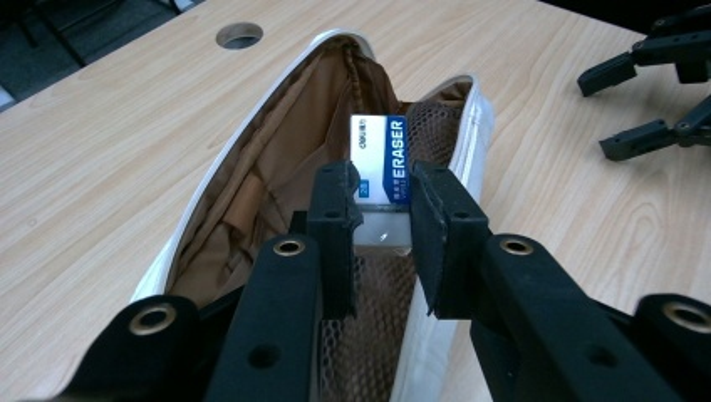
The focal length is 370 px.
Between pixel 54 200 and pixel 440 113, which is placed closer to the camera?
pixel 440 113

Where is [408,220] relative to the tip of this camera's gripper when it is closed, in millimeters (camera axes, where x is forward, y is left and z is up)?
(4, -7, -4)

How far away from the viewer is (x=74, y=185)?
0.276 m

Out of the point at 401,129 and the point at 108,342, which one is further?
the point at 401,129

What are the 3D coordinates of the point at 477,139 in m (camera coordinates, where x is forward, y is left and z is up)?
(0.186, -0.062, 0.031)

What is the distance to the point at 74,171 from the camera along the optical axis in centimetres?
28.4

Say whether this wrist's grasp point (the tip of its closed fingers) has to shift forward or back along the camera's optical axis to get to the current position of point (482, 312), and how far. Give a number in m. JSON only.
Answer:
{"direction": "back", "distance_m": 0.033}

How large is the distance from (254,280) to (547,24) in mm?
446

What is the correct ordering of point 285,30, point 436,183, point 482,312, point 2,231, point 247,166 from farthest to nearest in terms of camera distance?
point 285,30
point 2,231
point 247,166
point 436,183
point 482,312

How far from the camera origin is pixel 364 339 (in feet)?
0.514

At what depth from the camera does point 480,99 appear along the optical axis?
0.653 feet

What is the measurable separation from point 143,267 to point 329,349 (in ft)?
0.505

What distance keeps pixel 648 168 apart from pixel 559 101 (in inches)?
3.52

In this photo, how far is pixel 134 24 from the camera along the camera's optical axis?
1.516 metres

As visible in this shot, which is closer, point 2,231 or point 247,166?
point 247,166

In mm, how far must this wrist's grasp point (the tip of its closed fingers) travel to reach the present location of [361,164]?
20

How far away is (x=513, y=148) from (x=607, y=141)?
2.56 inches

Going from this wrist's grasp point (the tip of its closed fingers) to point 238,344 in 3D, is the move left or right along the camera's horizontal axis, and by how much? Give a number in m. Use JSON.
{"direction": "left", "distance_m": 0.027}

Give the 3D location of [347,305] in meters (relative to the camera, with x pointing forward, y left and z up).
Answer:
(0.087, 0.002, -0.025)

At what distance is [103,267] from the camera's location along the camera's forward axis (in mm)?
239

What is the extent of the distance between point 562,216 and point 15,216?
39.3cm

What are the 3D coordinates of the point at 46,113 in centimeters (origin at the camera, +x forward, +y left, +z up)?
(32.0, 27.4, 7.8)

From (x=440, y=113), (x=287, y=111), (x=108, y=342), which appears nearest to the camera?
(x=108, y=342)

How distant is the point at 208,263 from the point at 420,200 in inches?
3.94

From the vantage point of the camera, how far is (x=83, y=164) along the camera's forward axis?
0.287 meters

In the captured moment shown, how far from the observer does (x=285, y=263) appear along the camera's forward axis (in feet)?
0.236

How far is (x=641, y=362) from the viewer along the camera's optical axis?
4.9 centimetres
